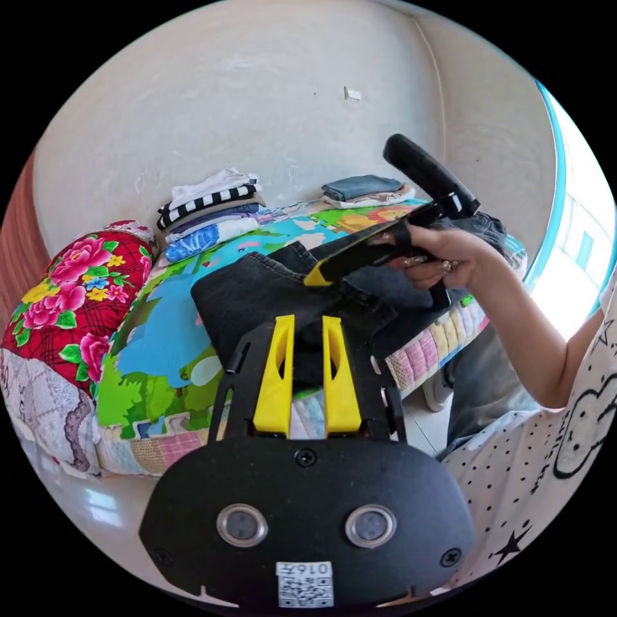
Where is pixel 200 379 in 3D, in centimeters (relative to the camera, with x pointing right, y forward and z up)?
(-20.4, 28.4, -11.9)

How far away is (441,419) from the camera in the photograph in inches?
29.77

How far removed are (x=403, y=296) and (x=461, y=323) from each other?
0.165 meters

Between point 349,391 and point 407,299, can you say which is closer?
point 349,391

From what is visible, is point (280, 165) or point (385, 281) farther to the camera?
point (280, 165)

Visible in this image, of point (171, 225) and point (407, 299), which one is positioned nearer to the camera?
point (407, 299)

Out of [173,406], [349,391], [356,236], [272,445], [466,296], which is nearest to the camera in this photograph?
[272,445]

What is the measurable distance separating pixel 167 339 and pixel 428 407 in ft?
3.964

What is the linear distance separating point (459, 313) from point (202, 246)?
3.224ft

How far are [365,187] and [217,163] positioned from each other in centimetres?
92.5

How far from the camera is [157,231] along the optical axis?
2.791 feet

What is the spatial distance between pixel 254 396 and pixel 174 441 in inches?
12.53

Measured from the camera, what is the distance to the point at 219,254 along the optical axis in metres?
0.685

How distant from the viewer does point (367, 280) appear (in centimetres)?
37.7

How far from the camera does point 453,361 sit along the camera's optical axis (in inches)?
22.71

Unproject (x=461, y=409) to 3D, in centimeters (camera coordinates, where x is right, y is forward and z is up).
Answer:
(48.1, 41.1, -30.2)

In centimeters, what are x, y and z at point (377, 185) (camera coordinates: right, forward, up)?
(39.9, 89.2, 78.2)

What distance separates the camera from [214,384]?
0.911 feet

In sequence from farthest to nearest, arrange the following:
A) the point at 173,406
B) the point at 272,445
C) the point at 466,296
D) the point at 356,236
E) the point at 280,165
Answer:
the point at 280,165, the point at 356,236, the point at 466,296, the point at 173,406, the point at 272,445

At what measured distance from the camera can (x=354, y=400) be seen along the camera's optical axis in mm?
69

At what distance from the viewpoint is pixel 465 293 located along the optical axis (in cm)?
29.4

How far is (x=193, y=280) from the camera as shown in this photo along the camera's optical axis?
55.3 cm

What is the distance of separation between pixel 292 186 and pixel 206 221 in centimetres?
69.8
